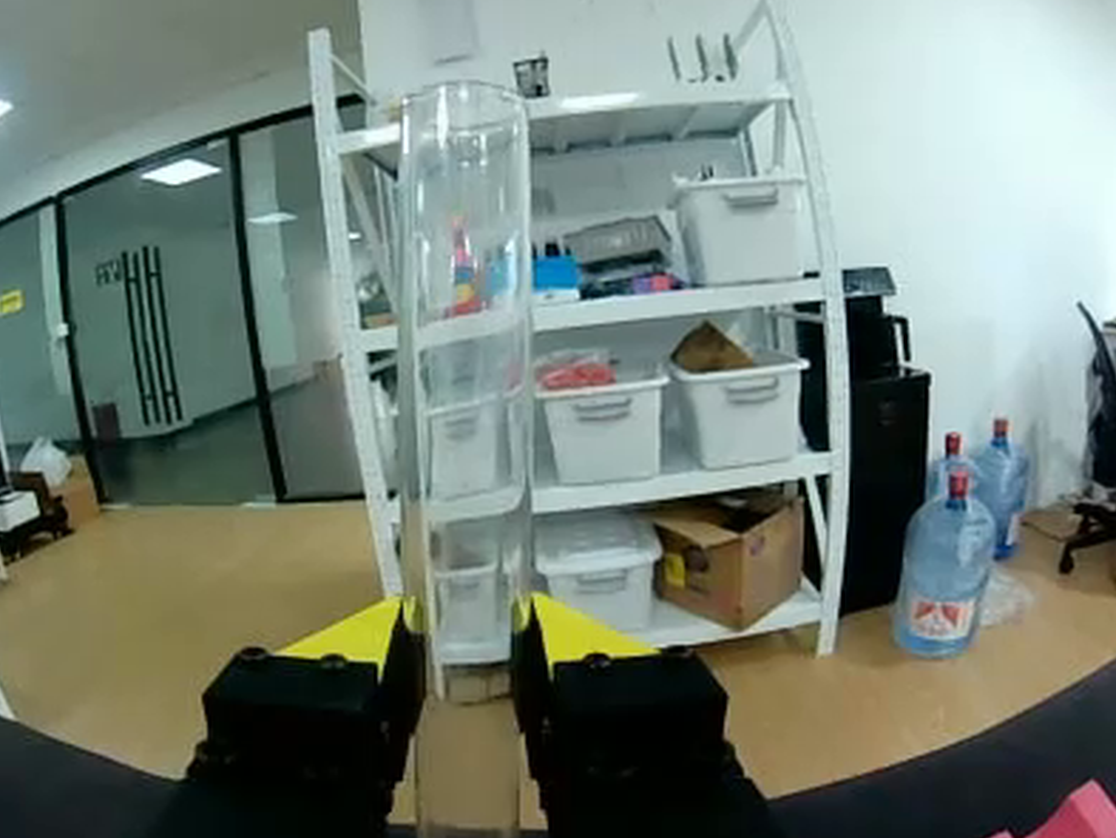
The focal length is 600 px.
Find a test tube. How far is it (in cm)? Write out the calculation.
Location: (464, 154)
Endpoints: (401, 539), (529, 539)
Size in the image = 529 - 401 = 128 px
Real size ≈ 2.0 cm
Depth = focal length × real size / size in the image = 600 × 2.0 / 128 = 9.4 cm
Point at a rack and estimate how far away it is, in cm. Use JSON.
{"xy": [756, 140], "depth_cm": 159.6}
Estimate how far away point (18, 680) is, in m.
1.49
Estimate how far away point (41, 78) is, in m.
2.36
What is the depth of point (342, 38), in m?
2.70
